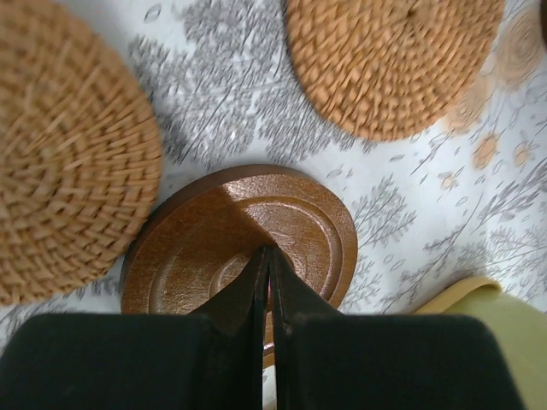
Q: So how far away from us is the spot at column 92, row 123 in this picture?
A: 9.8 cm
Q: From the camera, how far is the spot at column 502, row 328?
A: 20.4 cm
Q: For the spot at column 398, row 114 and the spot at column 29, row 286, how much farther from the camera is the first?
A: 3.5 cm
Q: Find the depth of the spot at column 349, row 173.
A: 15.7 cm
